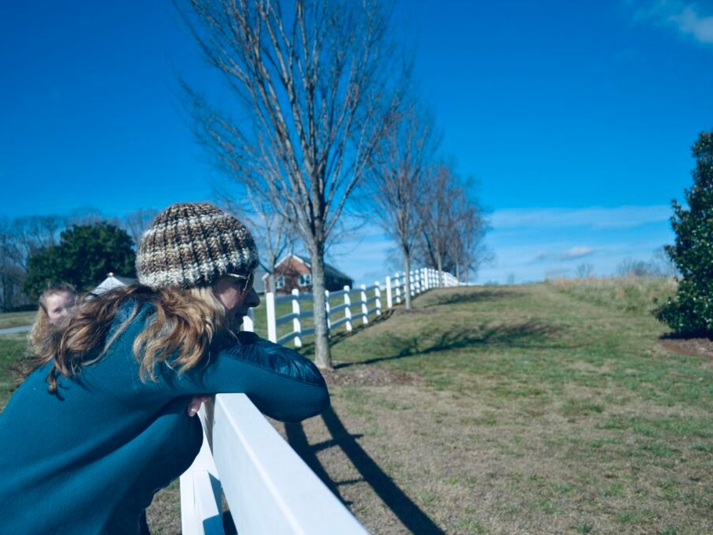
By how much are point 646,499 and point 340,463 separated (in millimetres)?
2376

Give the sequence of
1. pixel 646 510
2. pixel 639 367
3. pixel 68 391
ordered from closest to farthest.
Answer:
pixel 68 391, pixel 646 510, pixel 639 367

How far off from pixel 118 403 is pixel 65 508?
27 centimetres

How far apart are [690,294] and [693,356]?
3.79 feet

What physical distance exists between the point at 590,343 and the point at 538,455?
7.35 m

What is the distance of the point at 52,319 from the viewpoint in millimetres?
2985

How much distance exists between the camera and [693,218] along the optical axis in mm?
10710

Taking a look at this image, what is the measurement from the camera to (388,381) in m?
8.31

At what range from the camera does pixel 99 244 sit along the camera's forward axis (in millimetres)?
33874

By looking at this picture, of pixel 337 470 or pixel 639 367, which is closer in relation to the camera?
pixel 337 470

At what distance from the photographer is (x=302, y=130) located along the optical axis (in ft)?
27.8

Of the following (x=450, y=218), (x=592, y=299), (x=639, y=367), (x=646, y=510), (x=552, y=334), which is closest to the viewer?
(x=646, y=510)

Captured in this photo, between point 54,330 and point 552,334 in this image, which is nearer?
point 54,330

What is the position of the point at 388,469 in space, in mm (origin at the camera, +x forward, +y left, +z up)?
(4772, -271, -1712)

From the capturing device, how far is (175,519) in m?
3.78

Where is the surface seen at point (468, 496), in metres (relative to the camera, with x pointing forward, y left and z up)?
(4.20, -0.83, -1.70)

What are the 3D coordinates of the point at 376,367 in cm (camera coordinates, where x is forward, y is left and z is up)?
(919, -32, -164)

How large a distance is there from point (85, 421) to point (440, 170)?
25.7 m

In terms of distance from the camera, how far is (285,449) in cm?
104

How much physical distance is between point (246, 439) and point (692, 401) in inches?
289

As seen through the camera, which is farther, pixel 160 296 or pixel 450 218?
pixel 450 218

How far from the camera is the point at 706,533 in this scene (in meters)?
3.55

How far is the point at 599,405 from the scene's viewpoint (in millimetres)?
6845
